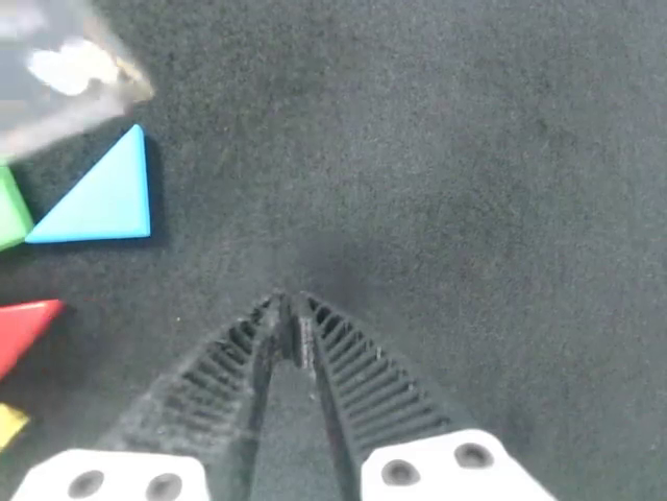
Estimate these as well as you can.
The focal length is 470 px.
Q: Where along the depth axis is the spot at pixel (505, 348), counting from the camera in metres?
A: approx. 0.175 metres
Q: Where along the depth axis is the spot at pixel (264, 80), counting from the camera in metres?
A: approx. 0.160 metres
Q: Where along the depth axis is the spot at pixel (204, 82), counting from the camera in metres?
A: approx. 0.157 metres
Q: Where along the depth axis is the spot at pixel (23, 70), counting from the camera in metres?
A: approx. 0.147 metres
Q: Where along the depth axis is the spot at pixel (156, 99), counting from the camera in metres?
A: approx. 0.154 metres
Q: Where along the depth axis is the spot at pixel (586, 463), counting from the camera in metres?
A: approx. 0.180 metres
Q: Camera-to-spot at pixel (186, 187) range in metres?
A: approx. 0.155 metres
